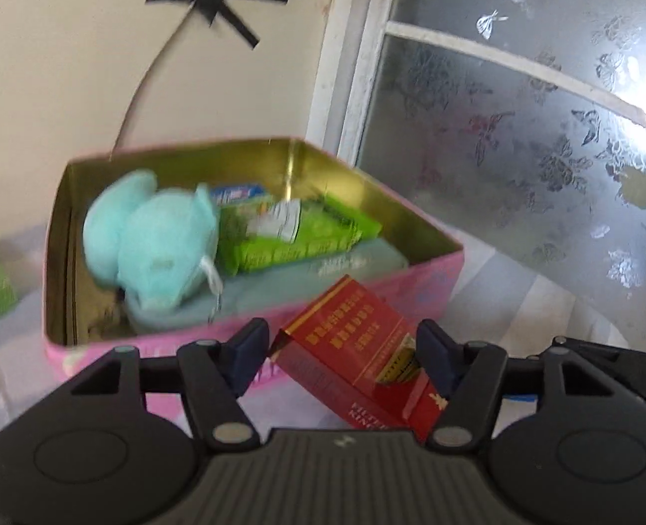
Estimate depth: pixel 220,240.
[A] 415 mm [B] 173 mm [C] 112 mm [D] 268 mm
[D] 268 mm

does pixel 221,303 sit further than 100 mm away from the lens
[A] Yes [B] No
[A] Yes

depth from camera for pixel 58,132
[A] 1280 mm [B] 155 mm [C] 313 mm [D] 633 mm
[C] 313 mm

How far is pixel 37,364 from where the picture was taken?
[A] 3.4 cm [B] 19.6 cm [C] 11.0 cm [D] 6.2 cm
[B] 19.6 cm

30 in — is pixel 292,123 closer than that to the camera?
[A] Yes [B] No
[A] Yes

